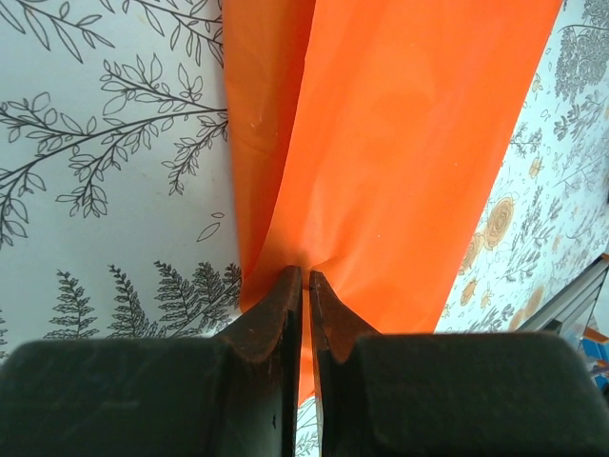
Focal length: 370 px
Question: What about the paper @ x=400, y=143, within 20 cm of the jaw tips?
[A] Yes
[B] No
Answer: A

